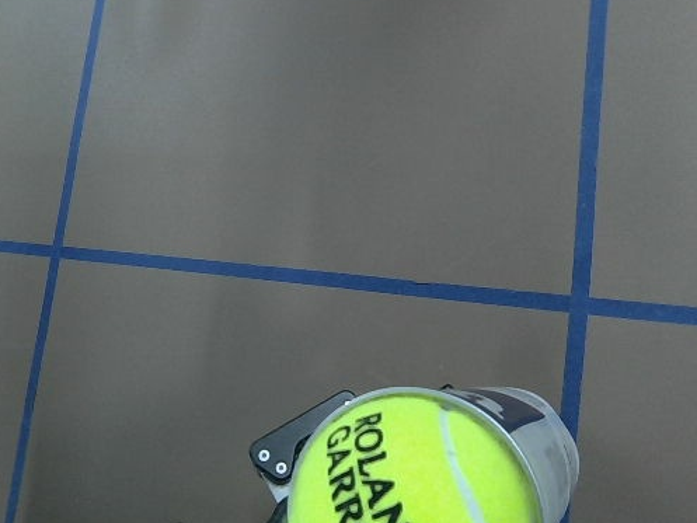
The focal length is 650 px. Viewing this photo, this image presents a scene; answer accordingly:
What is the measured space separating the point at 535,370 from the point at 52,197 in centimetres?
40.6

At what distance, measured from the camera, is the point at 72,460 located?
49.2 cm

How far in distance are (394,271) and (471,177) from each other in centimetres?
7.8

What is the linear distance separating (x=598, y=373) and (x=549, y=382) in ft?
0.09

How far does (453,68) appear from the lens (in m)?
0.43

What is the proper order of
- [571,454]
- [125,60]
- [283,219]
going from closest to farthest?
[571,454]
[283,219]
[125,60]

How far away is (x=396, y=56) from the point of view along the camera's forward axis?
0.44 meters

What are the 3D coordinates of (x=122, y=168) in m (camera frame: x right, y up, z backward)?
(-0.181, 0.074, -0.513)

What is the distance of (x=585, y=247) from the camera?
0.39m

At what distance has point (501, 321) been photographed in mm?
396

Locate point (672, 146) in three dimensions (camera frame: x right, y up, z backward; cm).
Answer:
(18.6, 6.6, -37.7)

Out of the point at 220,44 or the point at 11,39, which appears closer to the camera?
the point at 220,44

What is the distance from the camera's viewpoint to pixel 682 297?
1.196 ft

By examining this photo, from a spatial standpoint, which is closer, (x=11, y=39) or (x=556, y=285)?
(x=556, y=285)

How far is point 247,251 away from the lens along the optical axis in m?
0.46

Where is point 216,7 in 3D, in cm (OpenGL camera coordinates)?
(-10.3, 19.9, -50.2)

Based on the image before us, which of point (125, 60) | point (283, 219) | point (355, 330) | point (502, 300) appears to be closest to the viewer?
point (502, 300)

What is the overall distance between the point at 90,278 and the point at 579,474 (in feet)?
1.25

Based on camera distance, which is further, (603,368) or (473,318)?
(473,318)

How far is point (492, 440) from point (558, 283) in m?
0.25

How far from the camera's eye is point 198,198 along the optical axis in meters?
0.48

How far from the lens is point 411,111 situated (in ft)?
1.43

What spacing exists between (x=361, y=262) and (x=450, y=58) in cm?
14.8
